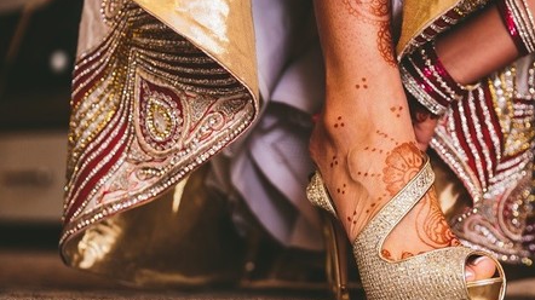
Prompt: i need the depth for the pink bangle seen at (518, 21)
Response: It's roughly 106.0 centimetres from the lens.

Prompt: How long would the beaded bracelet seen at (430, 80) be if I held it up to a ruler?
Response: My estimate is 6.8 centimetres.

